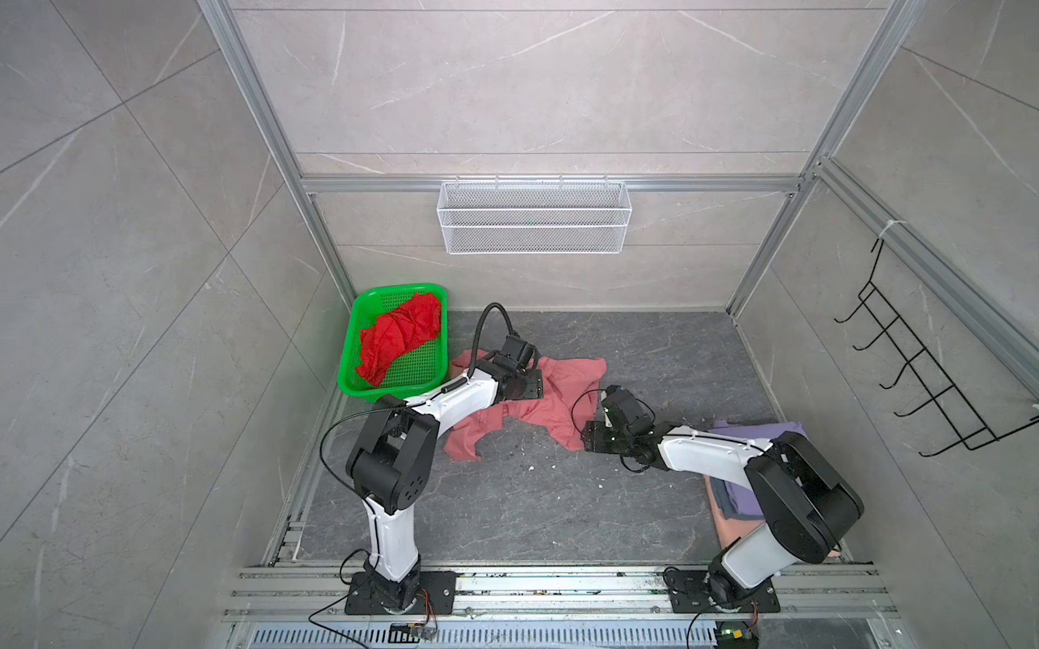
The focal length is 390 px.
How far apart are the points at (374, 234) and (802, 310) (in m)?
1.12
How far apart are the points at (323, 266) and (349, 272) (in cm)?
8.4
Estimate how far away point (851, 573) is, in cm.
78.7
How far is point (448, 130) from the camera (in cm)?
85.6
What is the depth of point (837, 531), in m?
0.45
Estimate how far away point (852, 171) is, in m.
0.83
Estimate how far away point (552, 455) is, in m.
0.93
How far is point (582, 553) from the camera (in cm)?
80.0
